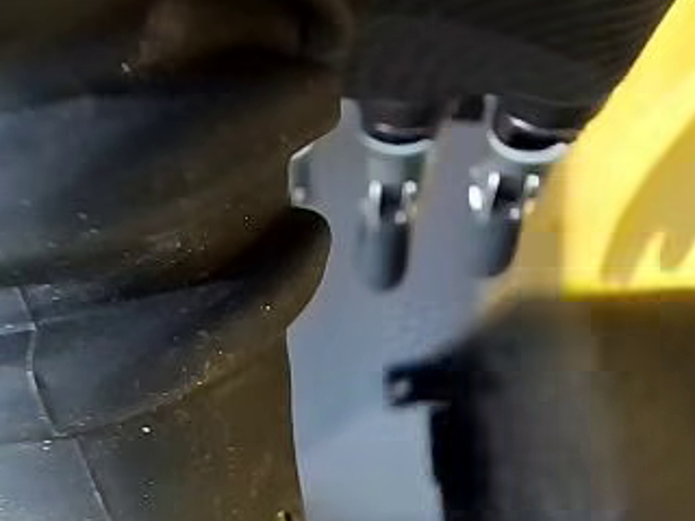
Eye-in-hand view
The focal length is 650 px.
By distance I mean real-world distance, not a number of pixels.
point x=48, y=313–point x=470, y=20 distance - 6 cm
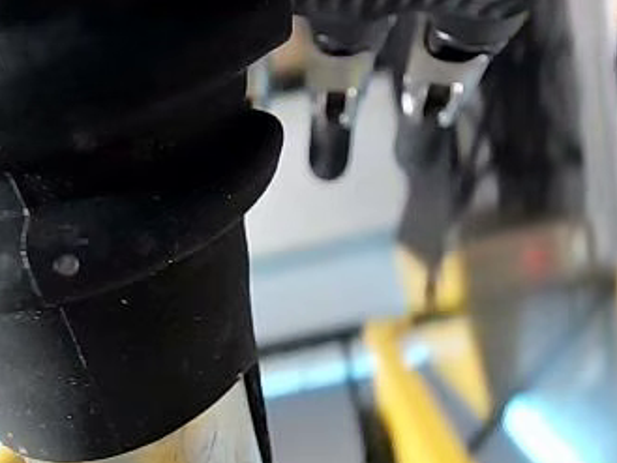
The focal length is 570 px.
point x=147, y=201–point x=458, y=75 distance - 12 cm
